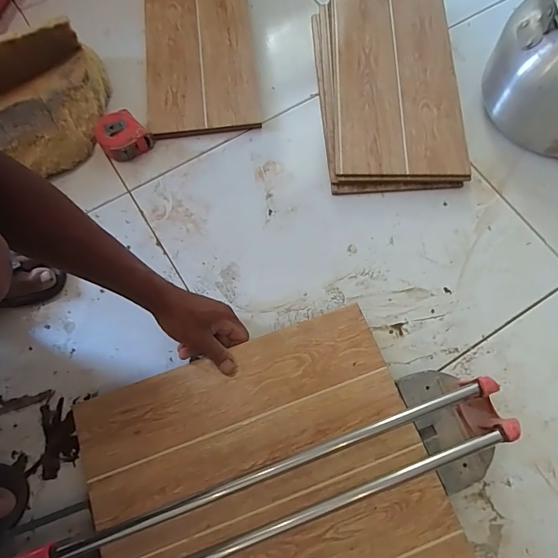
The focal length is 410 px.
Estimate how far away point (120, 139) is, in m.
0.644
